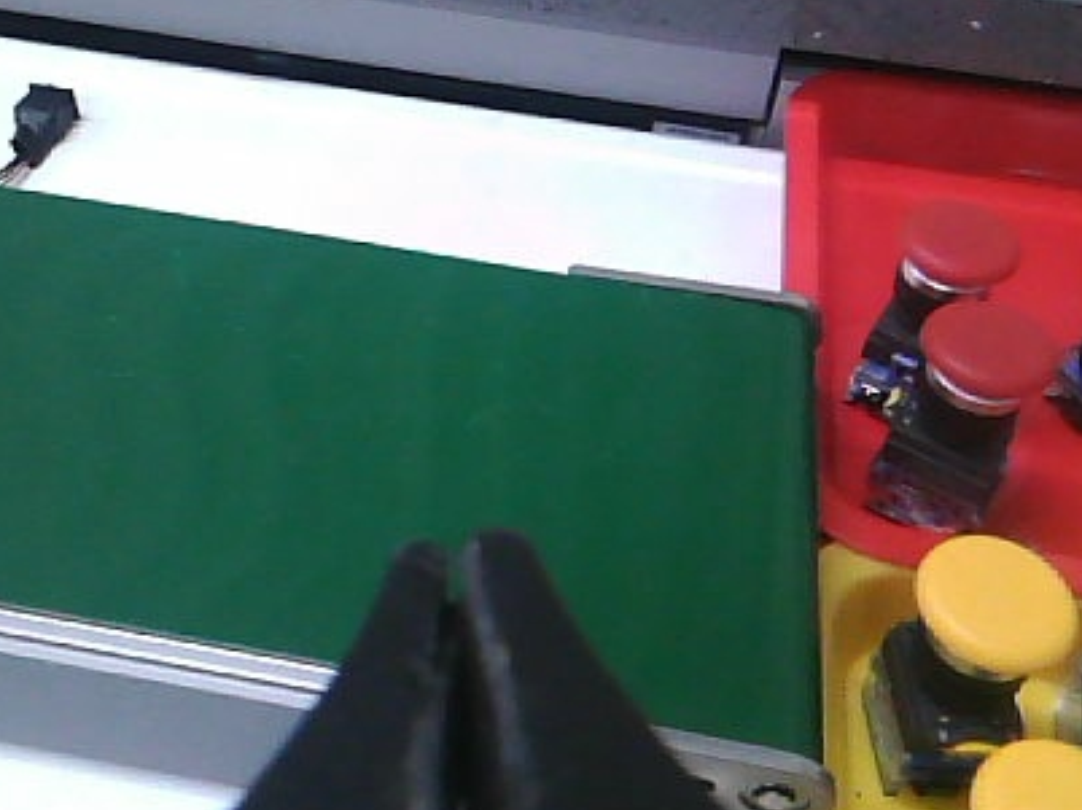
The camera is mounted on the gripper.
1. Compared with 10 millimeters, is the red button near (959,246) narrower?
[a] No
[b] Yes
a
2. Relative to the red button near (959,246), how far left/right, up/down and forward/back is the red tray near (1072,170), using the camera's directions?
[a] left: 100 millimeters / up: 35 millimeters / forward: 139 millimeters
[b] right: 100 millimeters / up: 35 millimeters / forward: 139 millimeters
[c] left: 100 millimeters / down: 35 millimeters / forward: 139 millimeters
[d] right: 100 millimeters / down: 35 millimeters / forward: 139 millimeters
b
